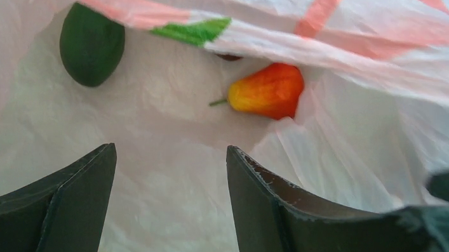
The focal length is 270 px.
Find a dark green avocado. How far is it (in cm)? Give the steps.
Pixel: (92, 44)
Endpoints: (61, 34), (118, 62)
Apparent span = sqrt((118 - 61)^2 + (62 - 34)^2) = 64 px
True span: about 5.4 cm
Distance = focal length * true span / apparent span = 270 * 5.4 / 64 = 22.8 cm
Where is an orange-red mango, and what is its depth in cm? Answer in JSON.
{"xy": [268, 90], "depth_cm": 26.2}
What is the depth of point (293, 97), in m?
0.26
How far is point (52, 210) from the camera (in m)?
0.07
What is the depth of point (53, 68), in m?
0.28
